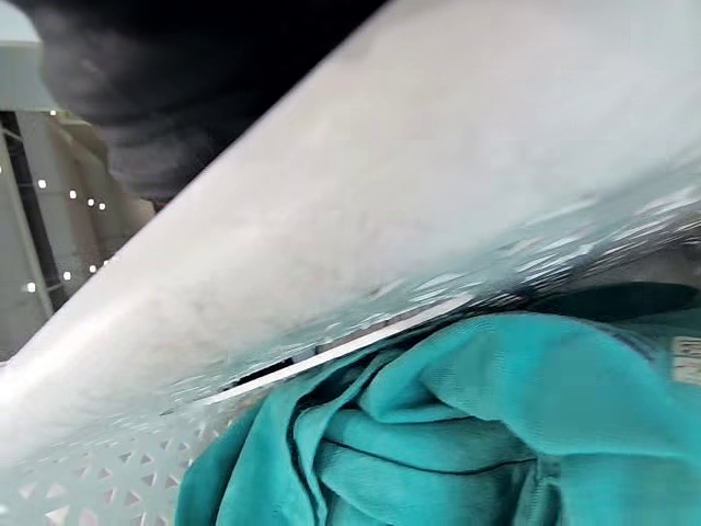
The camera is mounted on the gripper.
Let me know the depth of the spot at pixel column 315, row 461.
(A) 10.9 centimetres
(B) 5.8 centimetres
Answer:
(A) 10.9 centimetres
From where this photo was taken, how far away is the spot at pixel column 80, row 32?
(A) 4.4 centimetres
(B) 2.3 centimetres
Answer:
(A) 4.4 centimetres
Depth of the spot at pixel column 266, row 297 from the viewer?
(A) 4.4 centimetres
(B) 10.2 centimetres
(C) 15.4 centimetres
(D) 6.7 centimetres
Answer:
(D) 6.7 centimetres
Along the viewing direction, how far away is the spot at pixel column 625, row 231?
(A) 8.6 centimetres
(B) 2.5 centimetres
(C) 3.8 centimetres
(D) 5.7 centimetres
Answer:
(A) 8.6 centimetres
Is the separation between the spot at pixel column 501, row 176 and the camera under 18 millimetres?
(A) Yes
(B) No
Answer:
(B) No
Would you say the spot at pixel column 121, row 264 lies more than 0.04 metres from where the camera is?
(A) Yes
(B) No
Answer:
(A) Yes
